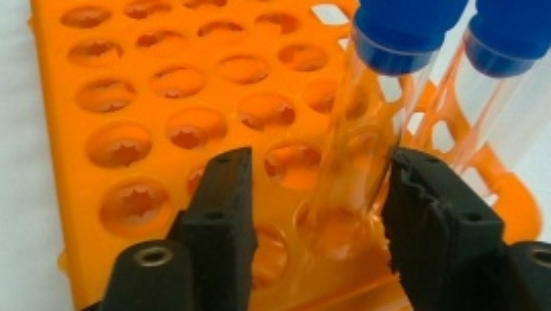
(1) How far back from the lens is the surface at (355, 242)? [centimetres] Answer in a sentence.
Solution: The surface at (355, 242) sits about 11 cm away.
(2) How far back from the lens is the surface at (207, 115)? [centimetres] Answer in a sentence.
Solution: The surface at (207, 115) sits about 14 cm away.
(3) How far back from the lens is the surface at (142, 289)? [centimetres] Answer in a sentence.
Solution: The surface at (142, 289) sits about 6 cm away.
